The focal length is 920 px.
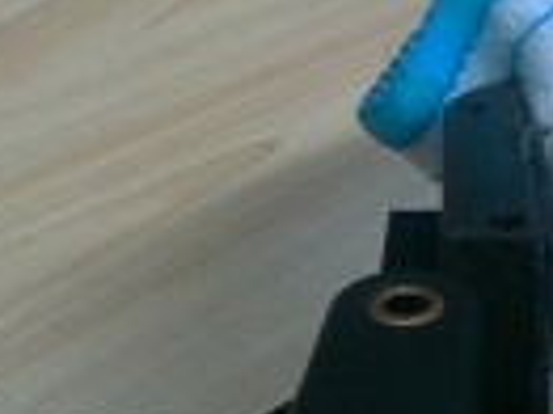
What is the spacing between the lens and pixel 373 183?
0.213 m

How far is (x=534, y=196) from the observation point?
0.079 m

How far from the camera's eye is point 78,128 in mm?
222

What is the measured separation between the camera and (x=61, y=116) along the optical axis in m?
0.224

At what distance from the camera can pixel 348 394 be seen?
6.4cm

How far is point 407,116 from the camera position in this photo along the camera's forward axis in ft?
0.331

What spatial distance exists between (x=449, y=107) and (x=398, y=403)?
42 mm

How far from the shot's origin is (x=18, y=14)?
0.240m

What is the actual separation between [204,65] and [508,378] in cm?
16.6

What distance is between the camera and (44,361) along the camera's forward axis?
0.634 ft

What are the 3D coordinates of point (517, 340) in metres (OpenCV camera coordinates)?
(0.020, 0.011, 0.076)

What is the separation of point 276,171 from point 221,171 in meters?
0.012

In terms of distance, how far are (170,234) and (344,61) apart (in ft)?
0.206

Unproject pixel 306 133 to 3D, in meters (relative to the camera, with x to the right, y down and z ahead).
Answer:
(0.008, -0.018, 0.221)

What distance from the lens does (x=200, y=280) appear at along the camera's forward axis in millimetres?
201

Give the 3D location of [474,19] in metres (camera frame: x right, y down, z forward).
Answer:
(0.022, -0.021, 0.098)
